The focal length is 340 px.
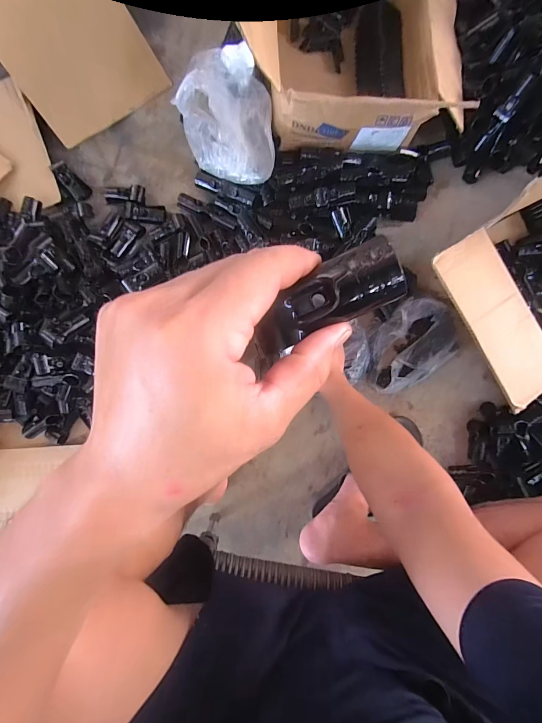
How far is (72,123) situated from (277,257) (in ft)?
2.691

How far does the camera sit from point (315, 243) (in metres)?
0.678

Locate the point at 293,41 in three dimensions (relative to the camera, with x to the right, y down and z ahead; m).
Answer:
(0.050, -0.712, 0.748)

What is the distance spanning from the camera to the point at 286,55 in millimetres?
753

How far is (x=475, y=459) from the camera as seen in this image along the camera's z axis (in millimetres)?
693

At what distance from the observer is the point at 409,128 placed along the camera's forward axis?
643mm

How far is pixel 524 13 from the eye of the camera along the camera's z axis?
66.1 centimetres

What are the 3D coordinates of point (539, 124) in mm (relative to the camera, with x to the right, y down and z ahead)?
(540, -475, 675)

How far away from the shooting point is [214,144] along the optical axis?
67.0cm

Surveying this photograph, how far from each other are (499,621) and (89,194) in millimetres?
883

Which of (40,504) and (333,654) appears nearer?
(40,504)

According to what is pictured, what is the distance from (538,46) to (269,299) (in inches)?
35.71

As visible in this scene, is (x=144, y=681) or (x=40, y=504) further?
(x=144, y=681)

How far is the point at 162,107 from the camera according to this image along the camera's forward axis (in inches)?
28.41

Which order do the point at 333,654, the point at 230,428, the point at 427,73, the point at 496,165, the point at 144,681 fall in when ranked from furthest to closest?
1. the point at 496,165
2. the point at 427,73
3. the point at 333,654
4. the point at 144,681
5. the point at 230,428

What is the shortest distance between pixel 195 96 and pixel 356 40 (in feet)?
1.280

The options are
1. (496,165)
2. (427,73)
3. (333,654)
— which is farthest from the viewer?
(496,165)

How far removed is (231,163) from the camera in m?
0.634

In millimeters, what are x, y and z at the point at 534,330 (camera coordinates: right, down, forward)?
(462, -53, 589)

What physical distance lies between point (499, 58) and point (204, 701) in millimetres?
1141

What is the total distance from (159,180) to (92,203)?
14.5 cm

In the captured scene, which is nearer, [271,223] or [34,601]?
[34,601]

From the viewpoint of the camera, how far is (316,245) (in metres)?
0.679
